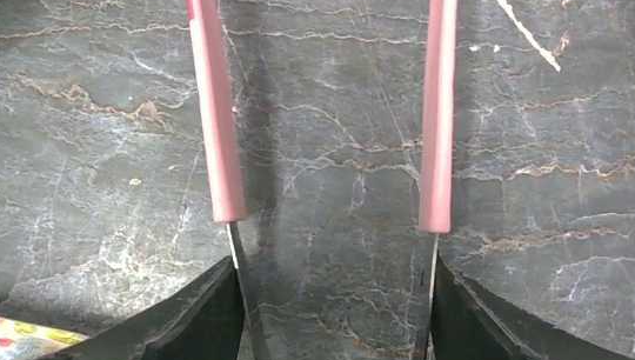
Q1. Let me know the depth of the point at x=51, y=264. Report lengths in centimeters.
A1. 15.7 centimeters

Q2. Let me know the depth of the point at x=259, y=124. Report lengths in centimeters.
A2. 16.1 centimeters

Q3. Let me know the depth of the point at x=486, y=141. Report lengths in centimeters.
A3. 15.8 centimeters

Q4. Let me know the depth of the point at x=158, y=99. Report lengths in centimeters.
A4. 16.4 centimeters

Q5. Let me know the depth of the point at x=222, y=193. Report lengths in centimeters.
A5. 14.3 centimeters

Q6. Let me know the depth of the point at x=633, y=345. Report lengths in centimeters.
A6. 14.7 centimeters

